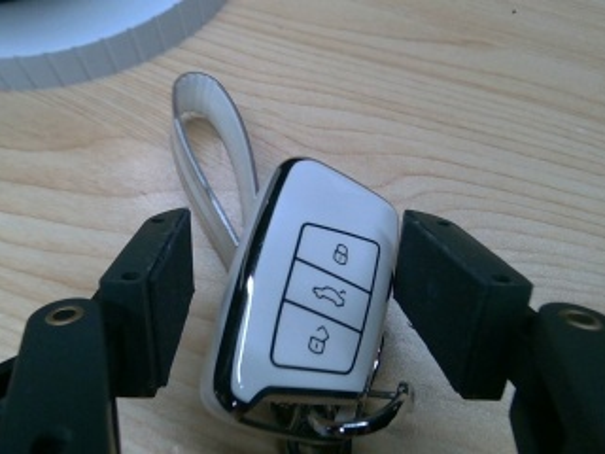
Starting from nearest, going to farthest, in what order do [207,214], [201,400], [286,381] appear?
[286,381], [201,400], [207,214]

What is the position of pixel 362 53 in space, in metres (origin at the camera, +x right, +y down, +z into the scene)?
(0.023, -0.067, 0.161)

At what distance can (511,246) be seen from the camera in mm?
131

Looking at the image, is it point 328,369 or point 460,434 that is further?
point 460,434

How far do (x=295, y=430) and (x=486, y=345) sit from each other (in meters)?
0.04

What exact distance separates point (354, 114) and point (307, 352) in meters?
0.09

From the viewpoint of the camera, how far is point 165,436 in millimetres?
102

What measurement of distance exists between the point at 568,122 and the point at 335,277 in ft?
0.38

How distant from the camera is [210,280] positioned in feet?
0.39

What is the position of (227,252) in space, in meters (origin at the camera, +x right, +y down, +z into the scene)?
(-0.023, 0.008, 0.123)

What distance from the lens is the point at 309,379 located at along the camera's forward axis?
83 mm

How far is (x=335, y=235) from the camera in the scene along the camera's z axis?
0.10 meters

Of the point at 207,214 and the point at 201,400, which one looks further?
the point at 207,214

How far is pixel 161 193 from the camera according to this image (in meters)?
0.13

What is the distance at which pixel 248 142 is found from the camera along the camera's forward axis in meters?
0.13

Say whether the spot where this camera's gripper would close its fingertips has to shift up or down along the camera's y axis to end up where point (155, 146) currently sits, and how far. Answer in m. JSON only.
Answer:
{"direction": "up", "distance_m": 0.034}

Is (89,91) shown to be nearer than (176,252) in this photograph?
No

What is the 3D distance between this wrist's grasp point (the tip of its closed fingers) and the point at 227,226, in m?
0.03

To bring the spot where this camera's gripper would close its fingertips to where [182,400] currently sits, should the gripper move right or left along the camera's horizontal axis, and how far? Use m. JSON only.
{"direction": "left", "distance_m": 0.029}

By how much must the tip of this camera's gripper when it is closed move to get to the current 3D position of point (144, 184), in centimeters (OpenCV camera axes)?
(-5.0, -2.1, 1.9)

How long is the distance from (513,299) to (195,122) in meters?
0.11

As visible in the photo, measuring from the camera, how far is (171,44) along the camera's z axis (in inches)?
6.12

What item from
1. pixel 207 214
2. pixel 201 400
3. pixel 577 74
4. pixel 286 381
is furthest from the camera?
pixel 577 74

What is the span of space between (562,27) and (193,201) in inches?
6.35

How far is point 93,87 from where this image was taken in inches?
5.78

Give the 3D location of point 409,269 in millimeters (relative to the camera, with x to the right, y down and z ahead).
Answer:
(23, 9, 94)

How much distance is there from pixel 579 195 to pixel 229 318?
0.400ft
